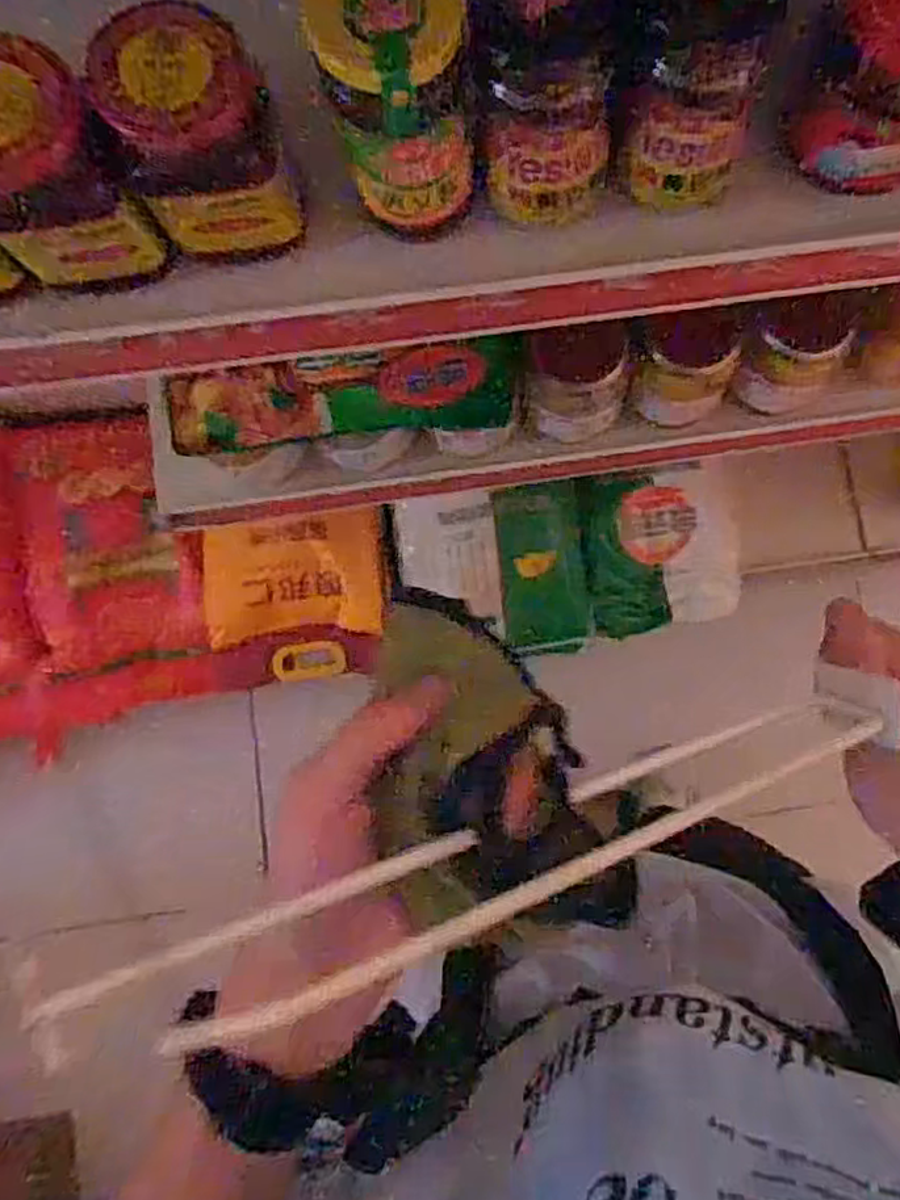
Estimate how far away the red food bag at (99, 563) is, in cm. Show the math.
Endpoints: (86, 420), (126, 666)
True size ≈ 37.2 cm
Size in pixels = √((126 − 86)² + (666 − 420)²) = 249 px
Focal length ≈ 820 px
Depth = focal length × true size / size in pixels = 820 × 37.2 / 249 = 122.5 cm
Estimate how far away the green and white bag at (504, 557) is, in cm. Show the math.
Endpoints: (398, 567), (586, 567)
True size ≈ 27.6 cm
Size in pixels = 586 − 398 = 188 px
Depth = focal length × true size / size in pixels = 820 × 27.6 / 188 = 120.4 cm
